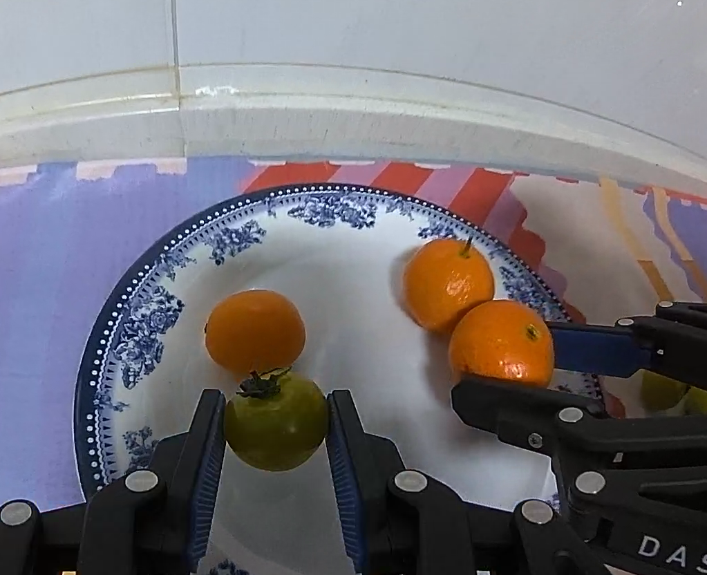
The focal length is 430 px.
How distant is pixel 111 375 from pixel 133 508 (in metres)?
0.083

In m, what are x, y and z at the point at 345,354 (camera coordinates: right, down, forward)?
(-0.003, 0.027, 0.167)

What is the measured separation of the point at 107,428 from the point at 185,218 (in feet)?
0.356

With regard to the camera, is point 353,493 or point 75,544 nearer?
point 75,544

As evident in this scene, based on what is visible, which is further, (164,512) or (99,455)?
(99,455)

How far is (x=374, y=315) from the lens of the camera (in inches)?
7.16

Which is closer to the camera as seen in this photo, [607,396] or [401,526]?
[401,526]

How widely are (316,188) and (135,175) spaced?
0.096 metres

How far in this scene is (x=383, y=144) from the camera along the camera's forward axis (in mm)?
241

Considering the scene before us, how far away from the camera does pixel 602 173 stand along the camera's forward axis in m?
0.299

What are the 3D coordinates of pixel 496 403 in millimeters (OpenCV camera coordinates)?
(46, 36, 126)

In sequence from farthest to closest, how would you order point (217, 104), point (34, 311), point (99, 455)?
point (217, 104)
point (34, 311)
point (99, 455)

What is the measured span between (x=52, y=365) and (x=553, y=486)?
207 mm

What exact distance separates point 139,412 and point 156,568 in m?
0.080

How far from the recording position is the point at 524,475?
14.6cm

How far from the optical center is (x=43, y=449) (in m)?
0.115

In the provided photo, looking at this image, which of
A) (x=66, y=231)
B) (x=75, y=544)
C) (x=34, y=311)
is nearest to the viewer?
(x=75, y=544)

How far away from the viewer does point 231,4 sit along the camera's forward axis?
169mm

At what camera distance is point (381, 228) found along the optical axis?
211mm

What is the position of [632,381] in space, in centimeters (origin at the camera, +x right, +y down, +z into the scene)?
(15.7, 4.9, 19.4)

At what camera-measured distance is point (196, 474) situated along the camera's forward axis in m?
0.074

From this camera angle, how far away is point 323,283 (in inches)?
7.35

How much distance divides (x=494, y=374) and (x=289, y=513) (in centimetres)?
8.1
